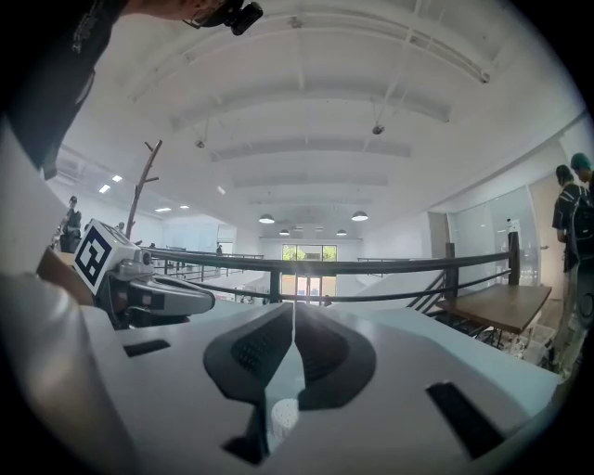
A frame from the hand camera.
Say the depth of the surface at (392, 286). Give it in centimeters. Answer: ~203.3 centimeters.
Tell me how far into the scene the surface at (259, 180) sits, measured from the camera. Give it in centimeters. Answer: ~444.9 centimeters.
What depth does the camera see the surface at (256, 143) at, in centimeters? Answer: ~306.6 centimeters.
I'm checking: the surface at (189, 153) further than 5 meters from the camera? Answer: No.
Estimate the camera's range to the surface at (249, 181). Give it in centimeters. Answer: ~448.4 centimeters.
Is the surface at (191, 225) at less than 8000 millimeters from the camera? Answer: Yes.
